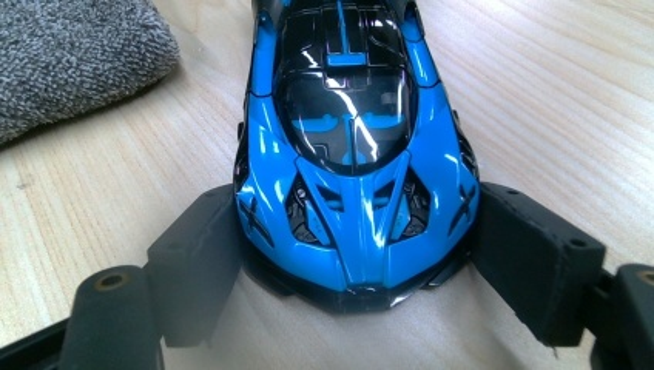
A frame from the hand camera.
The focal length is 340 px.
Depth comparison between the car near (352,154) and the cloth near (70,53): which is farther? cloth
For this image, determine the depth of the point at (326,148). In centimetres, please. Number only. 9.5
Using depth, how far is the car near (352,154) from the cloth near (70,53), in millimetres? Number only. 113
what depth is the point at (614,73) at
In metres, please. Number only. 0.142
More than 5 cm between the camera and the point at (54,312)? Yes
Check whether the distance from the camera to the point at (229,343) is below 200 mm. Yes
